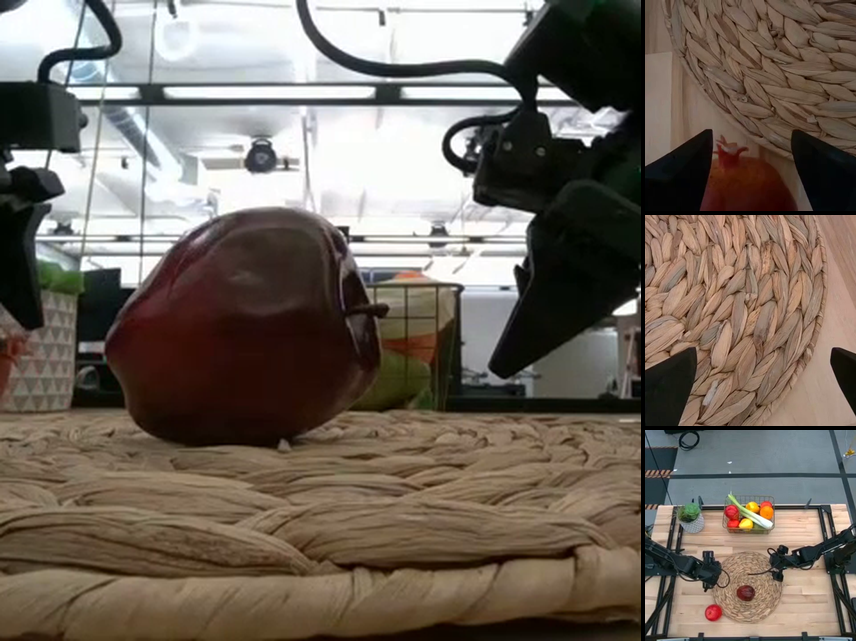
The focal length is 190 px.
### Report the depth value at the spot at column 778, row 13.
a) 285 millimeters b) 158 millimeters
b

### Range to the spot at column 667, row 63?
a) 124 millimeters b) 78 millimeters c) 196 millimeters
c

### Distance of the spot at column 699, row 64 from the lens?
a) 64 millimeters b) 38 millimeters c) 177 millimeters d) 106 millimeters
c

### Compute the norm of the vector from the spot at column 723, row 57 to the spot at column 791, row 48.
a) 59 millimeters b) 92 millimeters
a

